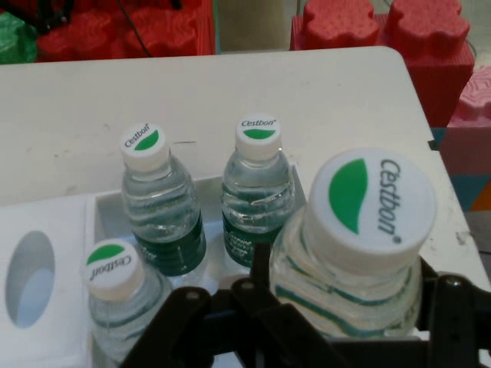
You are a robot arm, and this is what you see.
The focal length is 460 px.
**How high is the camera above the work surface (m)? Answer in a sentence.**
It's 0.422 m up.

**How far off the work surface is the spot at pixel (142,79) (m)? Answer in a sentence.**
It's 0.000 m up.

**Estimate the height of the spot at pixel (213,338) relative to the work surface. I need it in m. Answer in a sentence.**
Its height is 0.290 m.

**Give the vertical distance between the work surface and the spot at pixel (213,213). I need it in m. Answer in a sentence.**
It's 0.019 m up.

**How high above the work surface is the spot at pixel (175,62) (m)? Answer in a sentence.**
Its height is 0.000 m.

